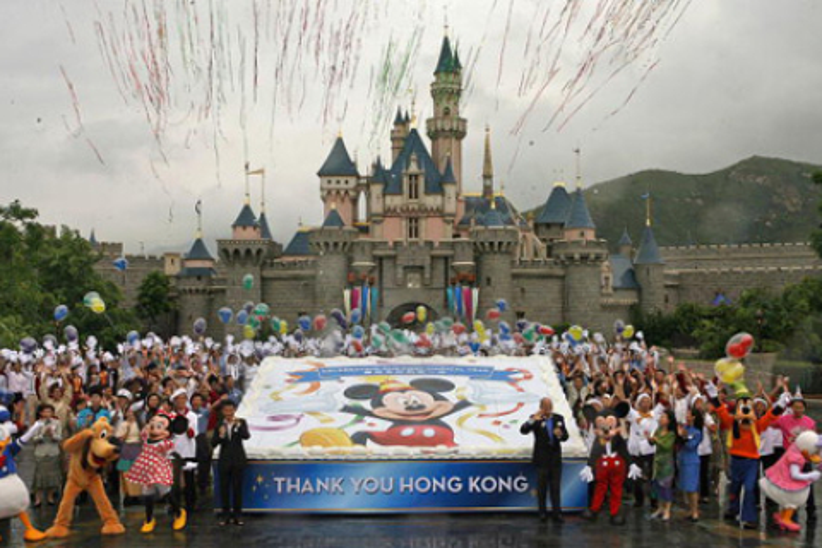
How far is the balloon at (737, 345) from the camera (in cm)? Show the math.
Edge pixels: (725, 345), (753, 345)
True size ≈ 29.9 cm
Size in pixels = 753 − 725 = 28 px
Focal length ≈ 900 px
Distance from the camera = focal length × true size / size in pixels = 900 × 29.9 / 28 = 961.1 cm
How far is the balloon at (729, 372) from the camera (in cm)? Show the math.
Edge pixels: (714, 371), (744, 371)
True size ≈ 33.3 cm
Size in pixels = 744 − 714 = 30 px
Distance from the camera = focal length × true size / size in pixels = 900 × 33.3 / 30 = 999.0 cm
